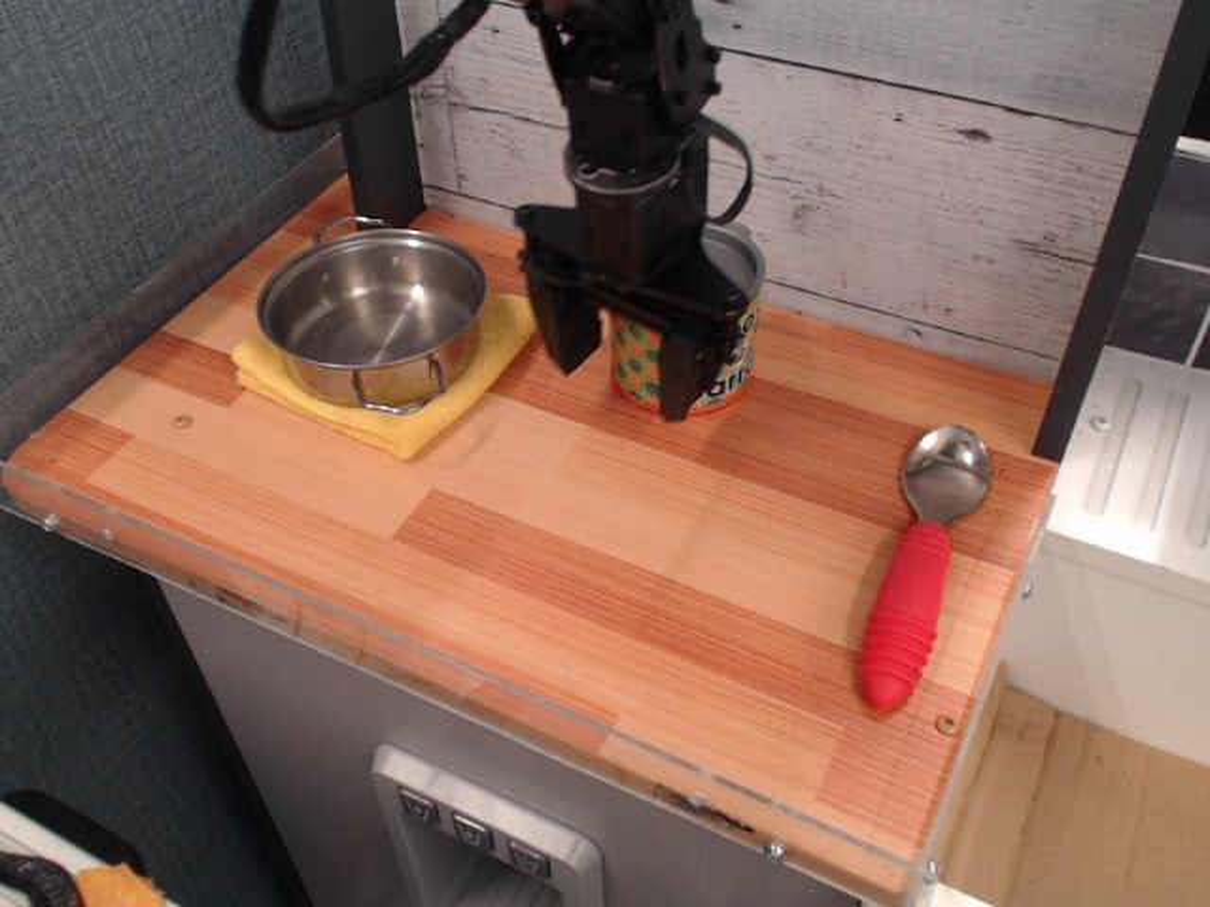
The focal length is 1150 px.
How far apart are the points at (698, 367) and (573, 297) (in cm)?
6.6
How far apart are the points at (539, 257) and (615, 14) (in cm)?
14.4
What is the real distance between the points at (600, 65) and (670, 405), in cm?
13.7
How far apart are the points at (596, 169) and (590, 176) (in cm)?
0.4
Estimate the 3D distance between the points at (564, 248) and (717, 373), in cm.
7.9
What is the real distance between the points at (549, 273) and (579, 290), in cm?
1.4
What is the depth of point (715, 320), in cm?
41.5
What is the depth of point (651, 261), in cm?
41.0
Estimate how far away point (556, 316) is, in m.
0.452
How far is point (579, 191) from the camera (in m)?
0.385
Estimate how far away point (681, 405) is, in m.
0.443
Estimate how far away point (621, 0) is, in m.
0.312
